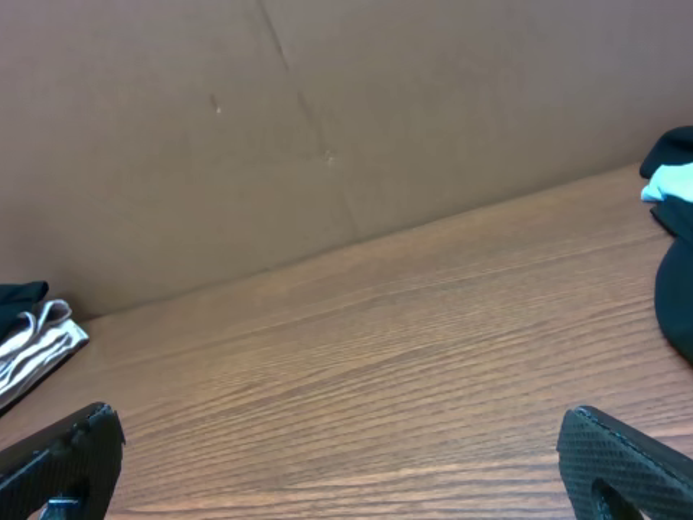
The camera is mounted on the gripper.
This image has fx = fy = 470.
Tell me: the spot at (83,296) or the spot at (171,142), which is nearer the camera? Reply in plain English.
The spot at (171,142) sits closer.
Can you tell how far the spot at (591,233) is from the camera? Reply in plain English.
Maybe 0.466m.
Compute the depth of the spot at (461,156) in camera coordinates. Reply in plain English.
Roughly 0.578m from the viewpoint.
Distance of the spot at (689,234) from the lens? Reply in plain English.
Maybe 0.388m.
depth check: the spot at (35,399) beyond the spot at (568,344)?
yes
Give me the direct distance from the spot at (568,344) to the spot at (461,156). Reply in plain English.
Best guess: 0.298m.
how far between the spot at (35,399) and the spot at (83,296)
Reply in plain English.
Looks like 0.204m.
